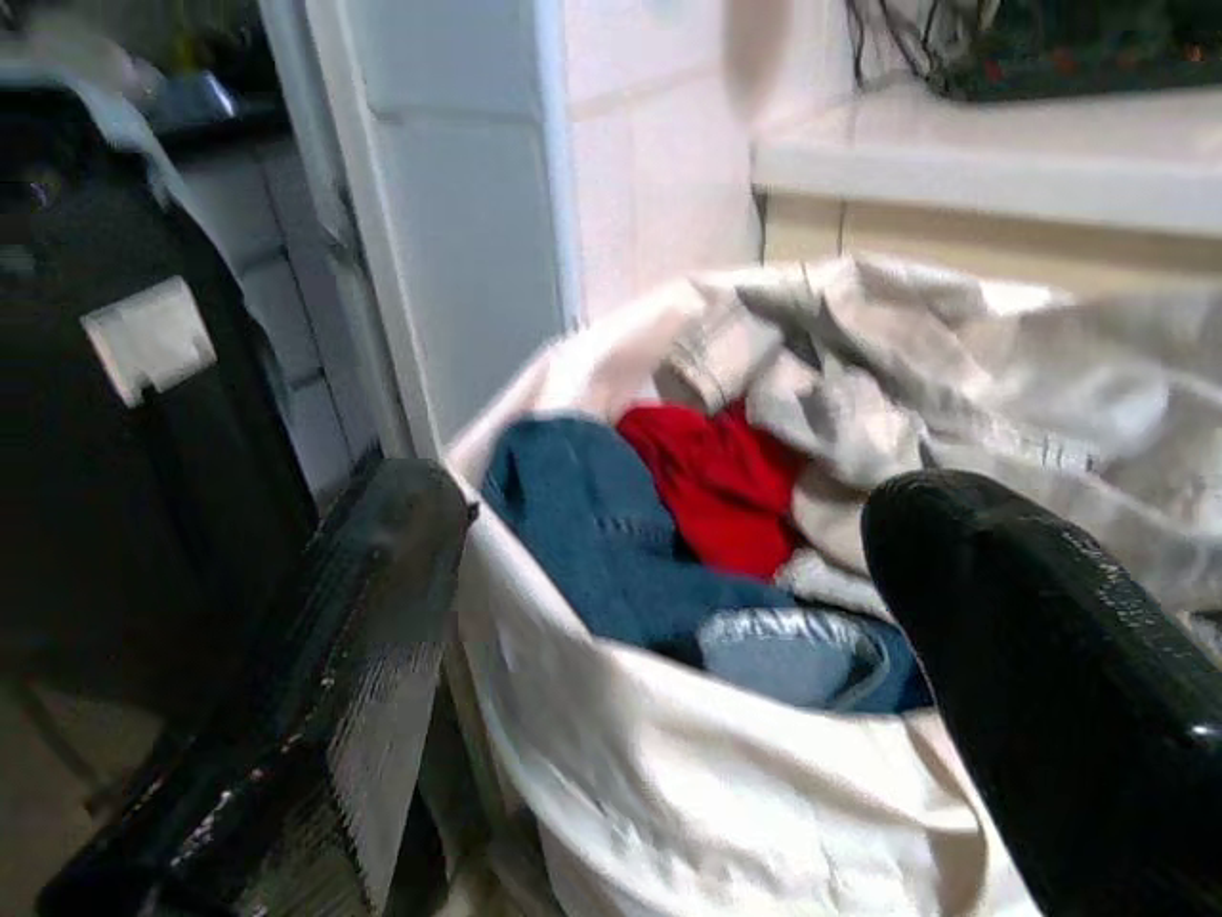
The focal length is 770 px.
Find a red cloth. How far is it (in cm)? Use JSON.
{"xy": [722, 472], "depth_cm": 41.1}
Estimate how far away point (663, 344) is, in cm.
47.1
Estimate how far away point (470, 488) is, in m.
0.348
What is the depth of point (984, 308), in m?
0.440
